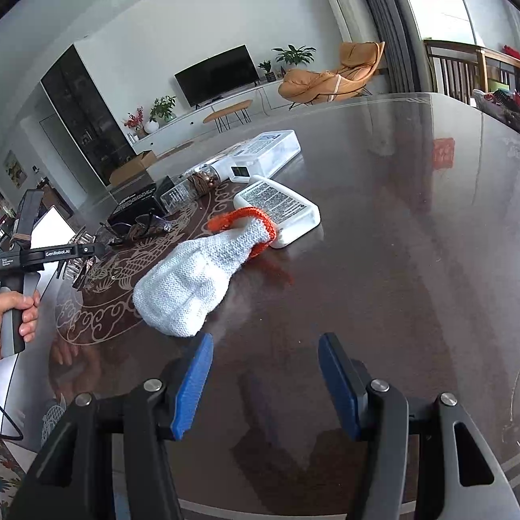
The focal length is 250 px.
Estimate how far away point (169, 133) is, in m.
2.475
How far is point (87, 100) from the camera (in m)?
2.030
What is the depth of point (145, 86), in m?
2.109
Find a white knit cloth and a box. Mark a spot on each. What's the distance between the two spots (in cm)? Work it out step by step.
White knit cloth: pixel (177, 293), depth ≈ 14.9 cm
Box: pixel (144, 159), depth ≈ 246.8 cm
Gap in the image plane ≈ 192.0 cm
Depth gap = 246.8 - 14.9 = 231.9 cm
Straight-line distance = √(gap in the image plane² + depth gap²) = √(192.0² + 231.9²) = 301.1 cm
